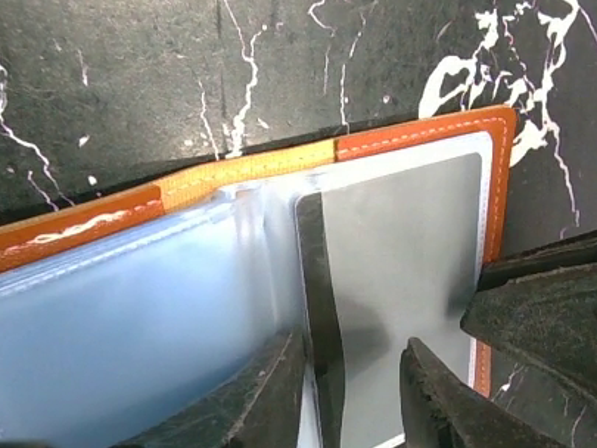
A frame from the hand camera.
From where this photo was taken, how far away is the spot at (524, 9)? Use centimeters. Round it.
16 cm.
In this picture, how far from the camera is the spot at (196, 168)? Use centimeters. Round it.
12 cm.
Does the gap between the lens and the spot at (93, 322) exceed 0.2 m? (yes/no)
No.
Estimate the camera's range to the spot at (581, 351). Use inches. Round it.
6 in.
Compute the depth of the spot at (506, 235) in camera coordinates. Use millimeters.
180 mm.
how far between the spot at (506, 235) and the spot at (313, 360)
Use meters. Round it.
0.08 m.
